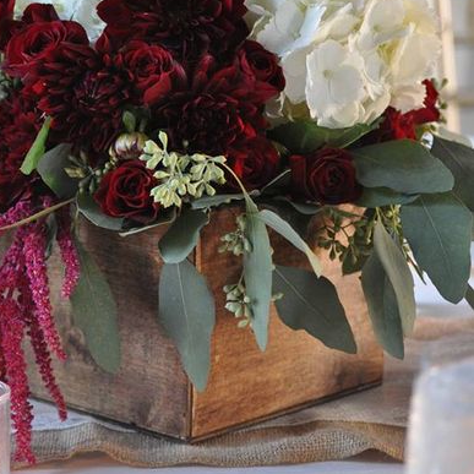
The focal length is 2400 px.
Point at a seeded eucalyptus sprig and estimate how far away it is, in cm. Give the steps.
Position in the image: (180, 173)
Edges: (140, 158), (223, 183)
Apparent size = √((223 - 140)² + (183 - 158)²) = 87 px
Real size ≈ 4.8 cm
Distance = focal length · real size / apparent size = 2400 · 4.8 / 87 = 132.4 cm
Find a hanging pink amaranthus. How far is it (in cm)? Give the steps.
Position in the image: (16, 315)
Edges: (16, 457), (26, 202)
Apparent size = √((26 - 16)² + (457 - 202)²) = 255 px
Real size ≈ 14.4 cm
Distance = focal length · real size / apparent size = 2400 · 14.4 / 255 = 135.5 cm
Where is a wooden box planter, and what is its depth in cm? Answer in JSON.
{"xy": [234, 346], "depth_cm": 138.9}
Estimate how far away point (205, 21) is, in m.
1.362
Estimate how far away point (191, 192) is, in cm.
132.8
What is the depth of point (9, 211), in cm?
136.9
